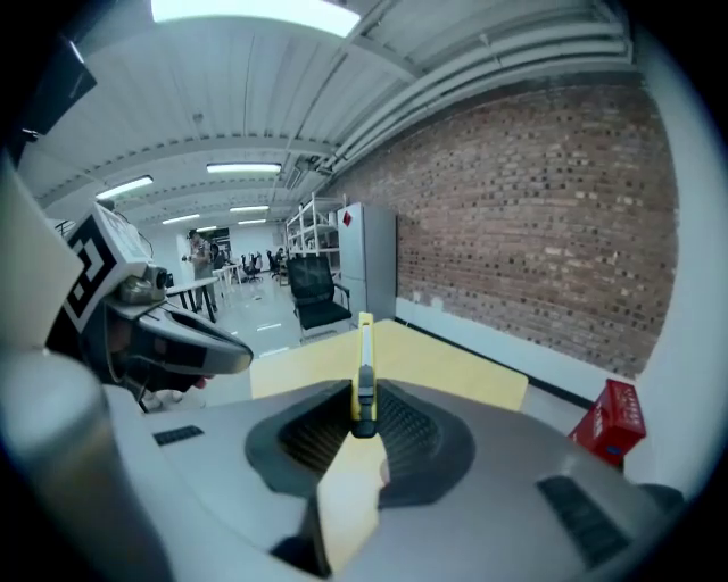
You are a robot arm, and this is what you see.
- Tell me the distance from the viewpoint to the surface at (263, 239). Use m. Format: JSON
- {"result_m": 4.68}
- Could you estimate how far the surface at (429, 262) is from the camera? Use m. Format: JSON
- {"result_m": 1.75}
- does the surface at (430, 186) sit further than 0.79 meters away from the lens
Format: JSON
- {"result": true}
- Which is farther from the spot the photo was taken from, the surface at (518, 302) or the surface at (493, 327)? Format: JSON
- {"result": "surface at (493, 327)"}
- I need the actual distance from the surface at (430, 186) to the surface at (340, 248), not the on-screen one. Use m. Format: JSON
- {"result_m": 1.22}
